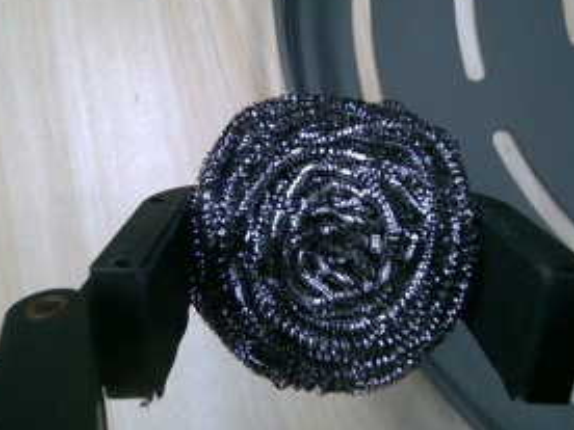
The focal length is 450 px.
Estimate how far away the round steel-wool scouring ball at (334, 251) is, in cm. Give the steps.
Physical size ~ 4.6 cm
Edges: (334, 98), (334, 391)
Apparent size = 391 - 98 = 293 px
Depth = focal length * physical size / apparent size = 450 * 4.6 / 293 = 7.1 cm
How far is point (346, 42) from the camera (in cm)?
18.1
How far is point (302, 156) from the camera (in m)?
0.07
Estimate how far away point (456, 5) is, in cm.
17.8
